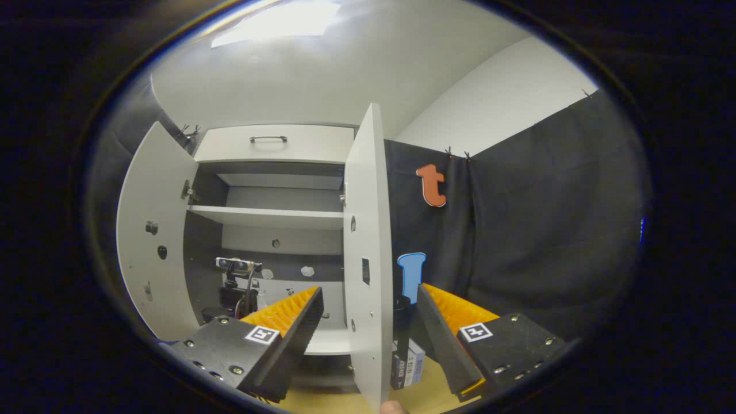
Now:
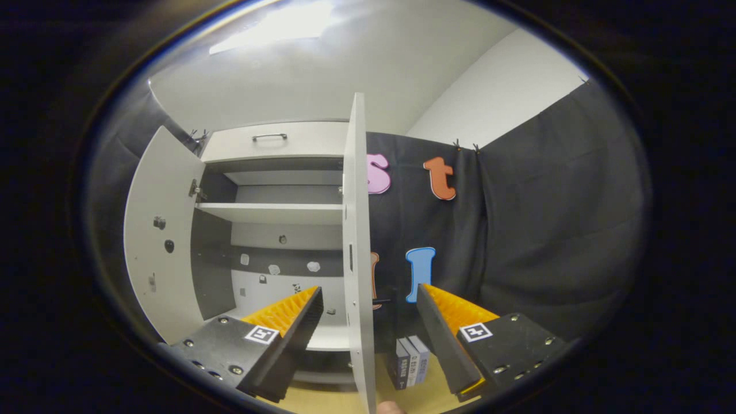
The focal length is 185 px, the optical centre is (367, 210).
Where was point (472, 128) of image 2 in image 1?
[463, 136]
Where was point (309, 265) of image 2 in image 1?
[303, 270]
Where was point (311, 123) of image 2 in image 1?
[311, 127]
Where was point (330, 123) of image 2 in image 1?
[330, 127]
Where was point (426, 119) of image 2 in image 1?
[417, 125]
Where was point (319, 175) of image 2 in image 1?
[315, 180]
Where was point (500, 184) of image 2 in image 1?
[490, 193]
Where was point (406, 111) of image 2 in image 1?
[398, 116]
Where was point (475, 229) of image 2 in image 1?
[464, 235]
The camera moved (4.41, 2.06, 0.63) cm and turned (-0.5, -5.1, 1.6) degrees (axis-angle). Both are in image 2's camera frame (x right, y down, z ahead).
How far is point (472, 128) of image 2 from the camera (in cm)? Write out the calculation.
Match in image 1: (463, 136)
Lens distortion: too large to triangulate
Depth ≈ 110.6 cm
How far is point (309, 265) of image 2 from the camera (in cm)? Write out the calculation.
Match in image 1: (303, 270)
Lens distortion: too large to triangulate
Depth ≈ 68.9 cm
